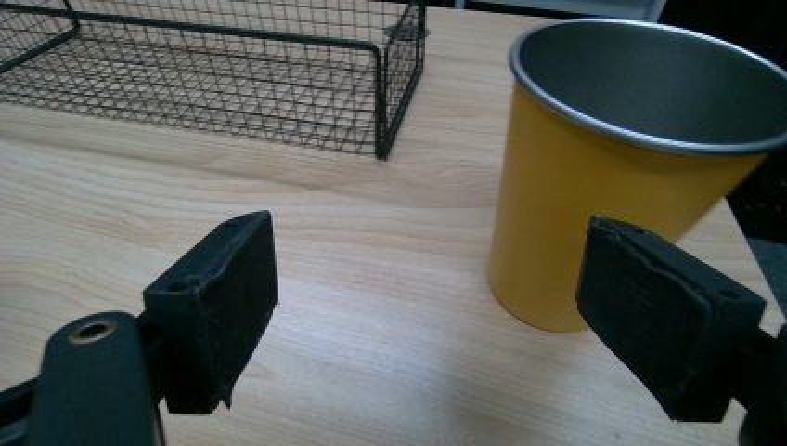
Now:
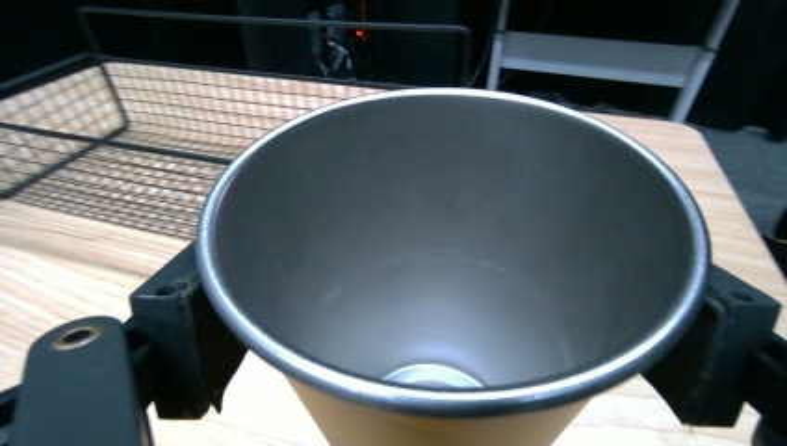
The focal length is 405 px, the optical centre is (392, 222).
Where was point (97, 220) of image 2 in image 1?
[60, 111]
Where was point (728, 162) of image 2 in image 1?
hidden
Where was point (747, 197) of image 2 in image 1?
hidden
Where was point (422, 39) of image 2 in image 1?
out of view
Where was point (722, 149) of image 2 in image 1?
hidden
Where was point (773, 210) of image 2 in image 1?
hidden
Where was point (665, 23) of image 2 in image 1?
out of view
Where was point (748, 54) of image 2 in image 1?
out of view
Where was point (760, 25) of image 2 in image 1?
out of view
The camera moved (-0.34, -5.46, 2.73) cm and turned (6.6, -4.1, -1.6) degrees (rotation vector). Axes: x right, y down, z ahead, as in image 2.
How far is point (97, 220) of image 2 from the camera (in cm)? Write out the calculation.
Match in image 1: (60, 111)
Lens distortion: small
Without the rotation = (60, 111) rotated by (-6.6, 4.1, 1.6) degrees = (115, 156)
Shift in y = 156 - 220 = -64 px
Pixels from centre = 156 - 222 = -66 px
Depth = (focal length · move down - pixels from centre · move ahead) / shift = (405 · (-5.46) - (-66) · 2.73) / (-64) = (-2211.3 - (-180.18)) / (-64) = -2031.12 / (-64) = 31.7 cm
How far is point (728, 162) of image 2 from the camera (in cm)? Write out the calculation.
Match in image 1: hidden, so can't triangulate
Depth ≈ 151.8 cm
